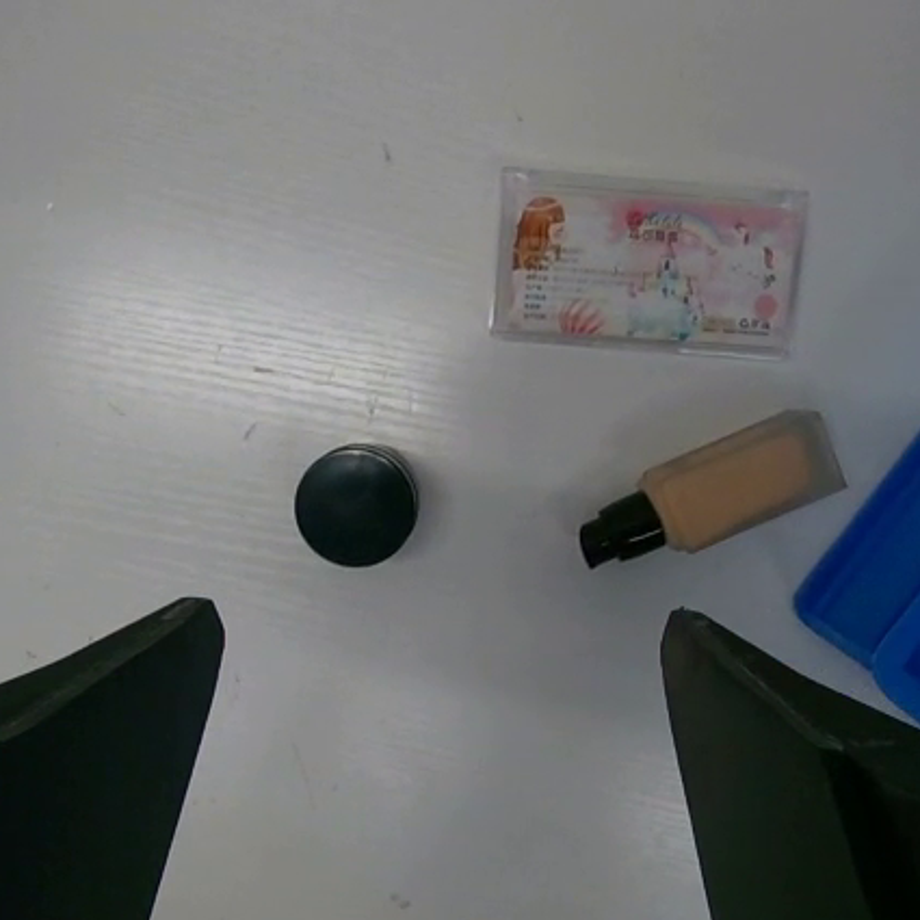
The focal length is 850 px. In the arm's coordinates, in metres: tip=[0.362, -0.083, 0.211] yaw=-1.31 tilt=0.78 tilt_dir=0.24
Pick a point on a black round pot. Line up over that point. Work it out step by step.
Black round pot: pixel (356, 505)
Where the gripper would land: (443, 517)
Offset right in the image ≈ -0.031 m
Offset up in the image ≈ 0.006 m
Image right, in the arm's axes = (cos(yaw), sin(yaw)) = (cos(-1.31), sin(-1.31)) = (0.258, -0.966)
Image up, in the arm's axes = (-sin(yaw), cos(yaw)) = (0.966, 0.258)
Move = offset right · image right + offset up · image up = -0.031 · (0.258, -0.966) + 0.006 · (0.966, 0.258) = (-0.002, 0.031) m
New position = tip + move = (0.362, -0.083) + (-0.002, 0.031) = (0.360, -0.052) m
Distance to move = √((-0.002)² + 0.031²) = 0.031 m
Already lined up (within 0.02 m)? 0.031 ≥ 0.02, so no
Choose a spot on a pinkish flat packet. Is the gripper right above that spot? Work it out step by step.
Pinkish flat packet: pixel (648, 260)
Where the gripper would land: (443, 517)
Offset right in the image ≈ 0.079 m
Offset up in the image ≈ 0.101 m
Image right, in the arm's axes = (cos(yaw), sin(yaw)) = (cos(-1.31), sin(-1.31)) = (0.258, -0.966)
Image up, in the arm's axes = (-sin(yaw), cos(yaw)) = (0.966, 0.258)
Move = offset right · image right + offset up · image up = 0.079 · (0.258, -0.966) + 0.101 · (0.966, 0.258) = (0.118, -0.050) m
New position = tip + move = (0.362, -0.083) + (0.118, -0.050) = (0.480, -0.133) m
Distance to move = √(0.118² + (-0.050)²) = 0.128 m
Lined up (within 0.02 m)? 0.128 ≥ 0.02, so no
